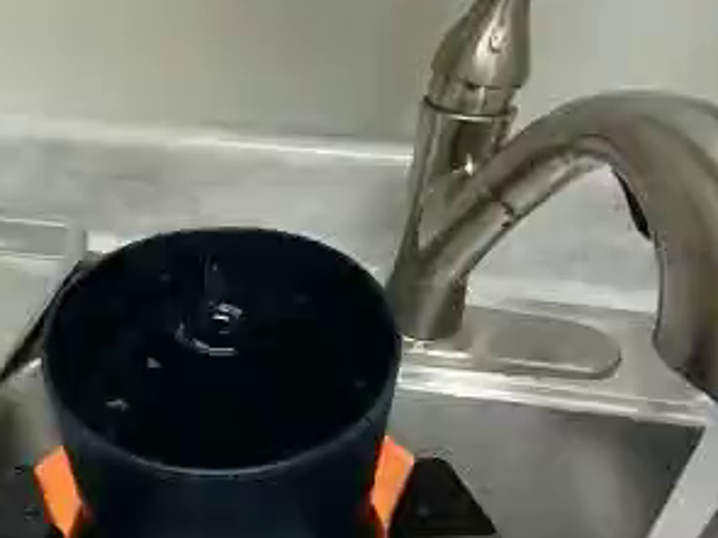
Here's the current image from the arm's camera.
**Question:** Looking at this photo, would you say the spot at x=485, y=169 is nearer to the camera than the spot at x=305, y=310?
**Answer:** Nope

**Question:** Guess how far the spot at x=120, y=220 is from the lens.
**Answer:** 456 mm

**Question:** What's the depth of the spot at x=512, y=171 in this frame?
**Answer:** 274 mm

